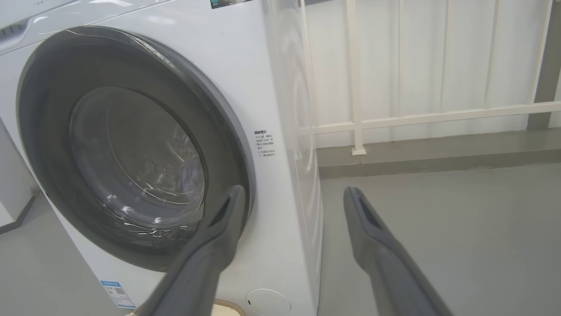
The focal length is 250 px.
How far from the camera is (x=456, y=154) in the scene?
1018mm

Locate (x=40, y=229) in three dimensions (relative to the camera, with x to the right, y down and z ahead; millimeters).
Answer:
(-1217, 362, 1254)

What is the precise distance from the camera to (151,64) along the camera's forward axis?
0.352 metres

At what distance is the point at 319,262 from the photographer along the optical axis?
664 millimetres

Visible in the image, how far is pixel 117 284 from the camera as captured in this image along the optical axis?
2.132 ft

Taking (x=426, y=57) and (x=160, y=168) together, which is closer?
(x=160, y=168)

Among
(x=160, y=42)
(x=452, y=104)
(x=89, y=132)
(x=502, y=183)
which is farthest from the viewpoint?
(x=452, y=104)

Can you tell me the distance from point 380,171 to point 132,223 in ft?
3.088

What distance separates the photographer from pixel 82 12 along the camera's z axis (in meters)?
0.381

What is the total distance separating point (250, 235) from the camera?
491 millimetres

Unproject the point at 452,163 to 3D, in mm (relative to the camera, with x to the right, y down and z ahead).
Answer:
(719, 22, 1024)

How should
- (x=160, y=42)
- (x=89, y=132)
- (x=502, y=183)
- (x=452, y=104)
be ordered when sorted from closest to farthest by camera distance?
(x=160, y=42) < (x=89, y=132) < (x=502, y=183) < (x=452, y=104)

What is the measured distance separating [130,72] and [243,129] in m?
0.190

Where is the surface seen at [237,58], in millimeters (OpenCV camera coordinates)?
(-63, -143, 359)

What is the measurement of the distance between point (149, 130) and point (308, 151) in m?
0.362

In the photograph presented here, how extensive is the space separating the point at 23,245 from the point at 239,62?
1.492 metres

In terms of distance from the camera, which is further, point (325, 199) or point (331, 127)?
point (331, 127)

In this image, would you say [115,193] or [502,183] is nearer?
[115,193]

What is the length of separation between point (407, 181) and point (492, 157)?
0.346 meters

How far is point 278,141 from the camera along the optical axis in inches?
15.70

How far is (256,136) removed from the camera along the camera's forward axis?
402 millimetres

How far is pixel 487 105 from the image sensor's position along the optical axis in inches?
40.39

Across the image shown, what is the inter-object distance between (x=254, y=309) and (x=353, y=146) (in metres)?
0.871
